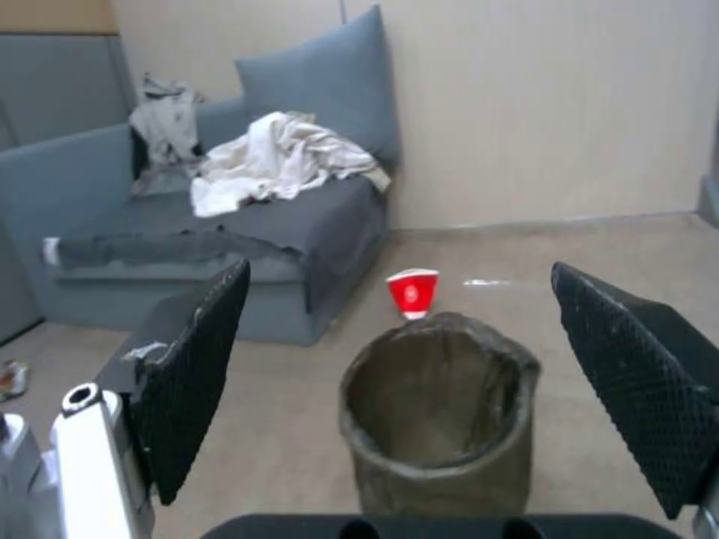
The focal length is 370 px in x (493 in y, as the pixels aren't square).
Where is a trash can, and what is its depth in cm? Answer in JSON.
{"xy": [437, 420], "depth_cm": 61.0}
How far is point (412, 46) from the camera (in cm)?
142.5
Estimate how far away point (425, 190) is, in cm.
158.2
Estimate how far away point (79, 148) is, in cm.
156.8
